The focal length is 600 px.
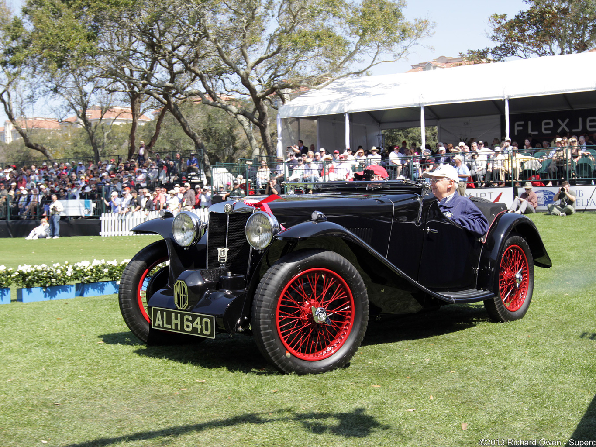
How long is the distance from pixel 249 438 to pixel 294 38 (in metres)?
22.0

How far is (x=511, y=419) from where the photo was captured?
10.6 feet

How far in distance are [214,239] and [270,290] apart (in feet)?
3.08

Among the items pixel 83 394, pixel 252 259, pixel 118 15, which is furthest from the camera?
pixel 118 15

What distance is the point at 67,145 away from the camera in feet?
233

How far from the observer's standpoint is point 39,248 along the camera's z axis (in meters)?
16.3

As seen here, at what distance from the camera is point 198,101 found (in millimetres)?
30895

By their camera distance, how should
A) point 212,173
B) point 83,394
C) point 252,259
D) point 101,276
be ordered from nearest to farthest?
point 83,394 → point 252,259 → point 101,276 → point 212,173

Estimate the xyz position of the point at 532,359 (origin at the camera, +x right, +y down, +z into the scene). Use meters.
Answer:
(1.70, 0.98, 4.38)

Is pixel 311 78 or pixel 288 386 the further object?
pixel 311 78

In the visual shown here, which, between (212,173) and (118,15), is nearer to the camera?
(212,173)

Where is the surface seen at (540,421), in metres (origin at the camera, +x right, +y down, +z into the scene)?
(1.28, 1.05, 3.20)

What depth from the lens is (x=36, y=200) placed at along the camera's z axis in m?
23.6

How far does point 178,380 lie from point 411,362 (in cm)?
168

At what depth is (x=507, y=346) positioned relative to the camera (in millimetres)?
4811

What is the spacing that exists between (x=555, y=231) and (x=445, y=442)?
10.7m

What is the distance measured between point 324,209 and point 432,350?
55.8 inches

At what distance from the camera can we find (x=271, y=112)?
167ft

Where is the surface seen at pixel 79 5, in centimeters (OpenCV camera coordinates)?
(-887, -888, 2434)

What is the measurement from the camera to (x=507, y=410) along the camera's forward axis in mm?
3381

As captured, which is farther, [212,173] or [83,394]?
[212,173]

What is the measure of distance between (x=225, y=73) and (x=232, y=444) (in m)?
26.0

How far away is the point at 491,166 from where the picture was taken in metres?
16.1
